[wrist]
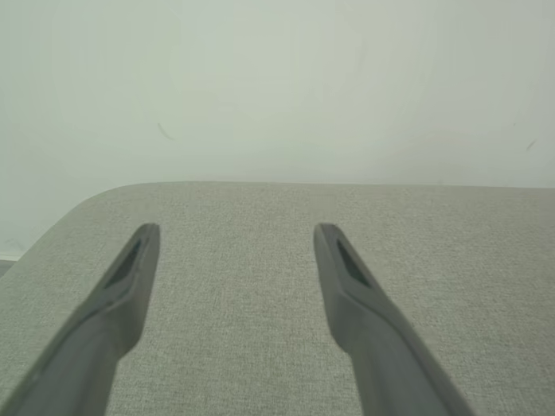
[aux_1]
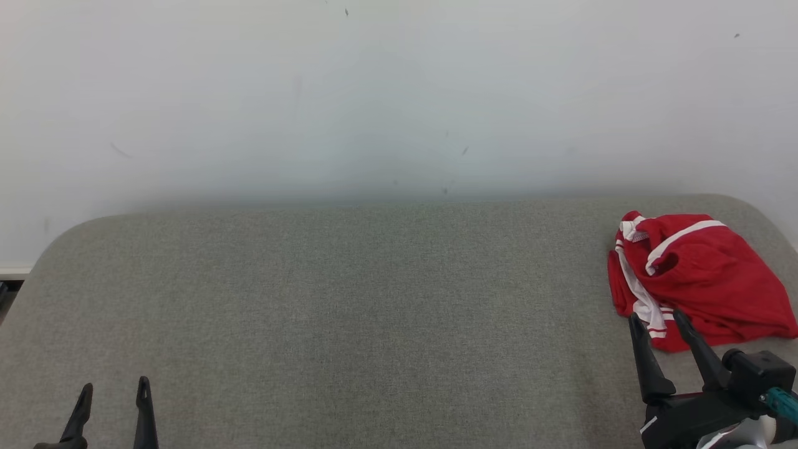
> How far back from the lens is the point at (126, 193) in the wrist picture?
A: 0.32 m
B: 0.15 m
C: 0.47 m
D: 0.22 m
C: 0.47 m
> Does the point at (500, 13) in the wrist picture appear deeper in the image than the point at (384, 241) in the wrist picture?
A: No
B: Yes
B: Yes
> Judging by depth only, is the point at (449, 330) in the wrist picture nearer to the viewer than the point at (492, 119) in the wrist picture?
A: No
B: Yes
B: Yes
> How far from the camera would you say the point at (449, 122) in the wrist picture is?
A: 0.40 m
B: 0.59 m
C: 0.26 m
B: 0.59 m
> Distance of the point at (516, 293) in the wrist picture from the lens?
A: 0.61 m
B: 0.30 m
B: 0.30 m
